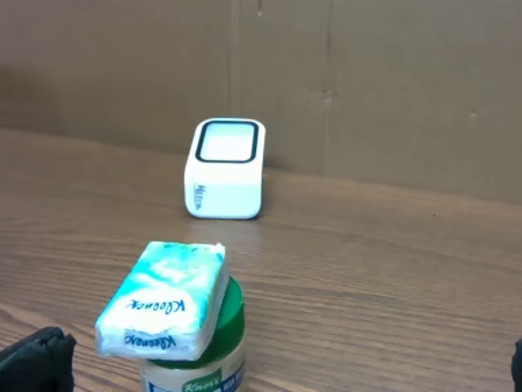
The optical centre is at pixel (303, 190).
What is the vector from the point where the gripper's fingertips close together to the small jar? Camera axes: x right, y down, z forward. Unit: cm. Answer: (-6.2, 7.8, 15.5)
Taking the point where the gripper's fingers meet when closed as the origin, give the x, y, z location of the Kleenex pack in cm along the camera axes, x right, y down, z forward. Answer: (-6.9, 2.7, 11.7)
